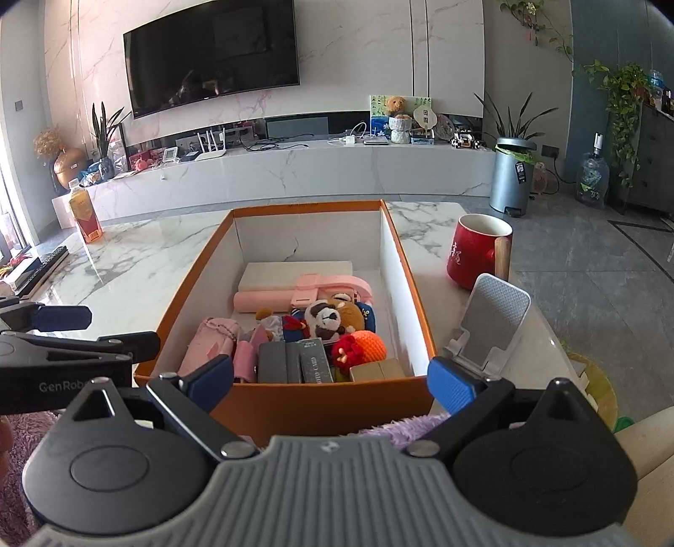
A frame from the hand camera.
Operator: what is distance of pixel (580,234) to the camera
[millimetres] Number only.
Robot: 1394
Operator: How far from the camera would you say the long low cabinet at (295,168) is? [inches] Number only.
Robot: 69
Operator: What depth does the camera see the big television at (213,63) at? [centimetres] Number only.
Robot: 149
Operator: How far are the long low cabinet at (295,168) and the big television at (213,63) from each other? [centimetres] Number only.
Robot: 89
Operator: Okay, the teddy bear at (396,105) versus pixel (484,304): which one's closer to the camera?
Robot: pixel (484,304)
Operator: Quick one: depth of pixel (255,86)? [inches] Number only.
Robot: 63
